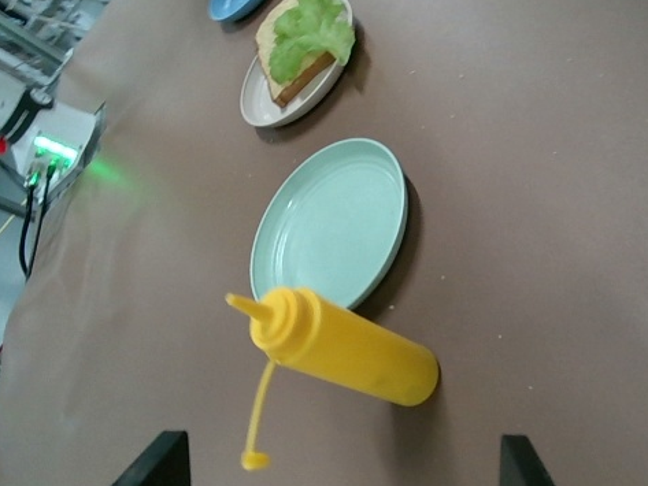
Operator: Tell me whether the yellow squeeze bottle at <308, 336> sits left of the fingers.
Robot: yes
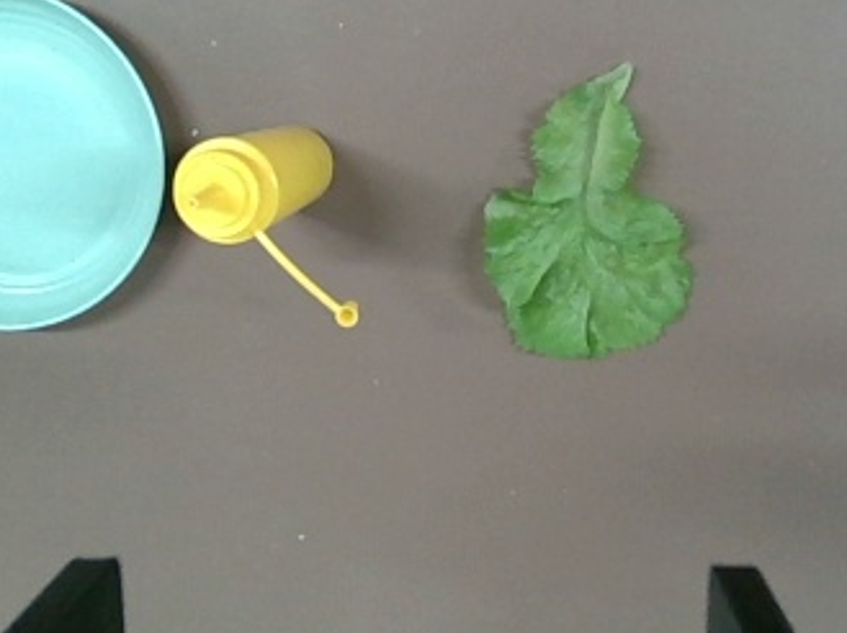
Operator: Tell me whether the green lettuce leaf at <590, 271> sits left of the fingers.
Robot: no
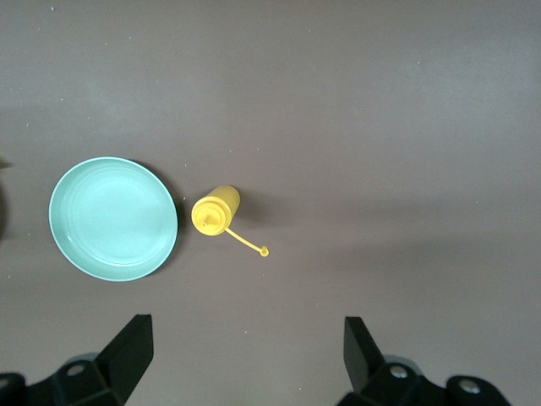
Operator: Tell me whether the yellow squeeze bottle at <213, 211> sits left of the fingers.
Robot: yes
